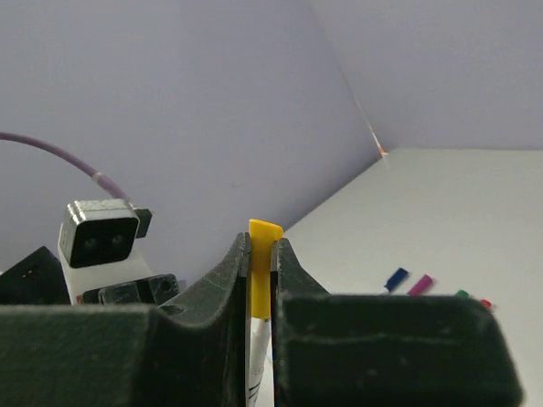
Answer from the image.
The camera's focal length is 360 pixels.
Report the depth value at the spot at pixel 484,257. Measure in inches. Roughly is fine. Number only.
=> 18
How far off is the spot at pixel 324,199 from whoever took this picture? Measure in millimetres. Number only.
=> 917
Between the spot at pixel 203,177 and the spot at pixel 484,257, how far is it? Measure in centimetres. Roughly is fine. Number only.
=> 55
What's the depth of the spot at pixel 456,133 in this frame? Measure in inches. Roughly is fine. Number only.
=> 28
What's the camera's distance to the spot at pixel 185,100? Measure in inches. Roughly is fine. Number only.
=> 29
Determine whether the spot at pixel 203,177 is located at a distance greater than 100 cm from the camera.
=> No.
